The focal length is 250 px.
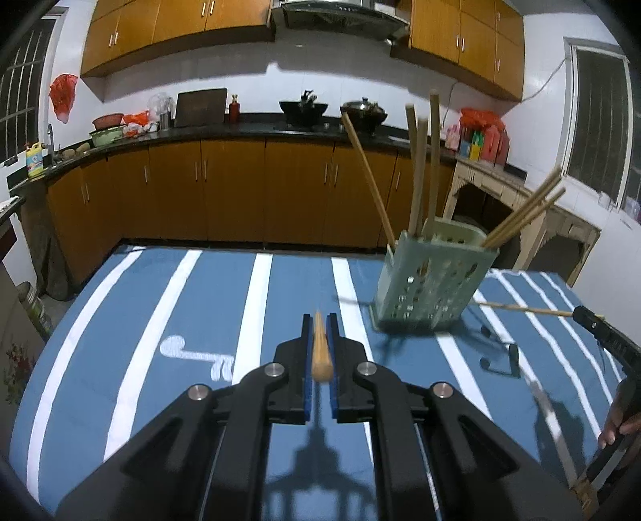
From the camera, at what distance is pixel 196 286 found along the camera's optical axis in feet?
1.115

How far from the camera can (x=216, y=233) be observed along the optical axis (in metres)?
1.516

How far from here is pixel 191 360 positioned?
0.781ft

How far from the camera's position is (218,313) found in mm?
305

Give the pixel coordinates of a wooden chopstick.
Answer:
[321, 353]

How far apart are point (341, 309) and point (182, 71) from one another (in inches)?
84.82

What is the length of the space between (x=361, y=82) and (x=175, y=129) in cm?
144.8

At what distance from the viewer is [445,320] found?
310mm

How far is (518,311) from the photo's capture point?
0.371 meters

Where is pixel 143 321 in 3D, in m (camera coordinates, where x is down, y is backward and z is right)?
(0.081, -0.264, -0.240)

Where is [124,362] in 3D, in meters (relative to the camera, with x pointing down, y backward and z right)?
(0.120, -0.206, -0.233)

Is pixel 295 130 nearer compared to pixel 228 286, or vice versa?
pixel 228 286

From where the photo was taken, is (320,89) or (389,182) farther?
(320,89)

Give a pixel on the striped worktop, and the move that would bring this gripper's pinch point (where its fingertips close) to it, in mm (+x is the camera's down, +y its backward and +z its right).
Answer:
(160, 305), offset (28, -165, -228)

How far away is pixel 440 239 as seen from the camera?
0.979ft

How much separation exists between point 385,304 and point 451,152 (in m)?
1.873

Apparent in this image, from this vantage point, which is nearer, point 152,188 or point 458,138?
point 152,188

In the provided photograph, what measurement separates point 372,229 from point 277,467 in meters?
1.541

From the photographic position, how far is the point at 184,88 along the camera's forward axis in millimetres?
1367
